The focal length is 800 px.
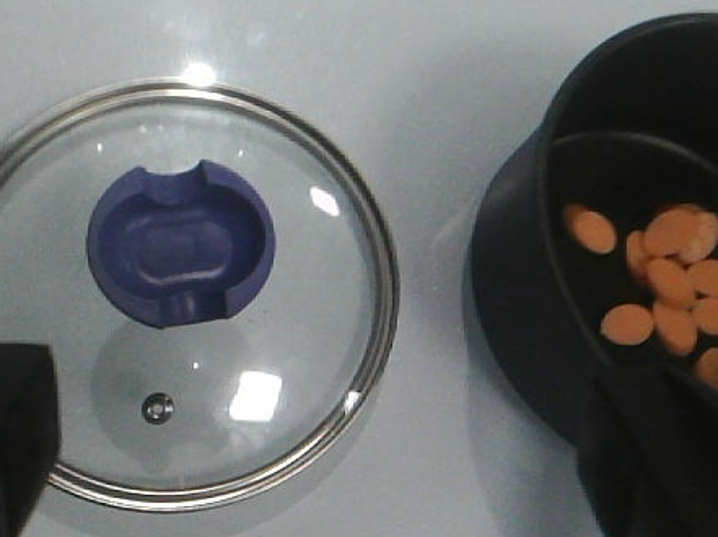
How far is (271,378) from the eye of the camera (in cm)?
31.2

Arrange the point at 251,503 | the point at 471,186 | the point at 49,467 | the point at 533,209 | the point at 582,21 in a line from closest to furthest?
the point at 49,467, the point at 533,209, the point at 251,503, the point at 471,186, the point at 582,21

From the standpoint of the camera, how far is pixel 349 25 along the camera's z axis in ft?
1.186

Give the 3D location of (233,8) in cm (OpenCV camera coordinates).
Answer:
(-5.6, -11.7, 35.2)

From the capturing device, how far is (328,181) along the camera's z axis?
33.7 cm

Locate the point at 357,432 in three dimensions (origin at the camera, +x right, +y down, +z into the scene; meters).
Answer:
(-0.001, 0.063, 0.314)

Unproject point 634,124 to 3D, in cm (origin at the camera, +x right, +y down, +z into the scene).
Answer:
(12.3, -6.5, 36.2)

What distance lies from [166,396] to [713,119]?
25.2 centimetres

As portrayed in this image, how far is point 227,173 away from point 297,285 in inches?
2.79

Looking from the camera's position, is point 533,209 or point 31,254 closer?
point 533,209

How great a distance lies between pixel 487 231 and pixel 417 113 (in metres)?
0.074

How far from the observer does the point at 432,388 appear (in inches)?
12.76

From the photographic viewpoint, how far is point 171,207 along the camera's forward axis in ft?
0.875

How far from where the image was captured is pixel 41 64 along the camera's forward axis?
12.82 inches

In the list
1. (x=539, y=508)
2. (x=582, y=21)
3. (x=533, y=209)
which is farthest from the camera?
(x=582, y=21)

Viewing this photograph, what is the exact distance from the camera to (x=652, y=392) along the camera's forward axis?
96mm

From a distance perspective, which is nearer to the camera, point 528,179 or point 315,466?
point 528,179

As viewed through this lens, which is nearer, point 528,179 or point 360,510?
point 528,179

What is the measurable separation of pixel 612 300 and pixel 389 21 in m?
0.159

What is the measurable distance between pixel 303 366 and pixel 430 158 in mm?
108

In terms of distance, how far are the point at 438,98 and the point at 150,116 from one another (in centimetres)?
12.8

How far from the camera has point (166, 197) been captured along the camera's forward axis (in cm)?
26.6

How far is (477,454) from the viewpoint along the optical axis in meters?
0.321
